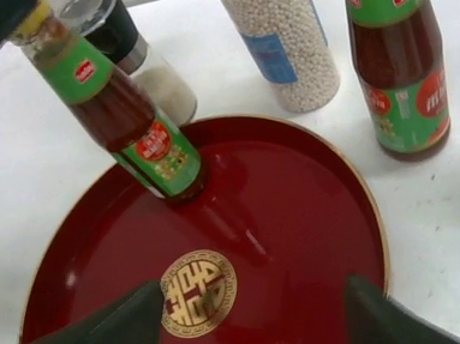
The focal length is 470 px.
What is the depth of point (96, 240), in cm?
42.9
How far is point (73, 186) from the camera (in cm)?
48.0
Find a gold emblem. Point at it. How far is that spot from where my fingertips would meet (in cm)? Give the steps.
Where the fingertips would meet: pixel (252, 288), depth ≈ 14.9 cm
Gold emblem: pixel (198, 285), depth ≈ 36.6 cm
Ahead = object depth - fingertip depth = 36.6 - 14.9 = 21.7 cm
Right of the fingertips ≈ -4.9 cm
Down from the fingertips ≈ 2.6 cm
Straight-line distance = √(ahead² + right² + down²) = √(21.7² + (-4.9)² + 2.6²) = 22.4 cm
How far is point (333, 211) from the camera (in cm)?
34.7
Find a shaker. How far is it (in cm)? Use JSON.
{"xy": [94, 12], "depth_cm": 35.4}
